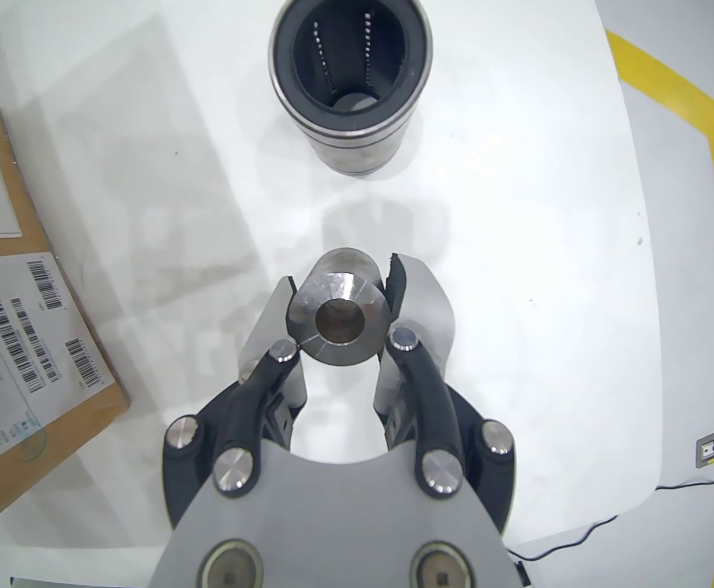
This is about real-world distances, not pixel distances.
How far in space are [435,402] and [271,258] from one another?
5.01 inches

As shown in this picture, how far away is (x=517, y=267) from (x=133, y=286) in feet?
0.793

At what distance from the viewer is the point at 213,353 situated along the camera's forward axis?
183mm

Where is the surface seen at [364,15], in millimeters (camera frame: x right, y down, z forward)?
(3, -92, 82)

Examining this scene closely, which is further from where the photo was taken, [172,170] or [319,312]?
[172,170]

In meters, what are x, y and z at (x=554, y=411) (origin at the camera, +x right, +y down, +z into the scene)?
(0.128, 0.077, 0.180)

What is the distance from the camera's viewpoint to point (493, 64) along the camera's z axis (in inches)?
5.19

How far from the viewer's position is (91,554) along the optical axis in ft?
0.815

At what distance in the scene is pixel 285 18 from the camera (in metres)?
0.076

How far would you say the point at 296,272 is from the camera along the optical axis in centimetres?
16.7

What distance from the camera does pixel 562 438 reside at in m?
0.185

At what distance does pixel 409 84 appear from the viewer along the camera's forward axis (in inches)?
3.07

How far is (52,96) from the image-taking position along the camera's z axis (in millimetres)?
145

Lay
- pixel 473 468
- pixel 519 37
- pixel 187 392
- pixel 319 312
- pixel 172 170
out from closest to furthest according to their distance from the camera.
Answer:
1. pixel 473 468
2. pixel 319 312
3. pixel 519 37
4. pixel 172 170
5. pixel 187 392

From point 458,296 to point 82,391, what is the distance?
0.241m

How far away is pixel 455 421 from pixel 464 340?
0.356 ft

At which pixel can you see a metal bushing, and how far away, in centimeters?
[339, 325], 9.7 centimeters

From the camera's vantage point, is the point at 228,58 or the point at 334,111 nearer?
the point at 334,111
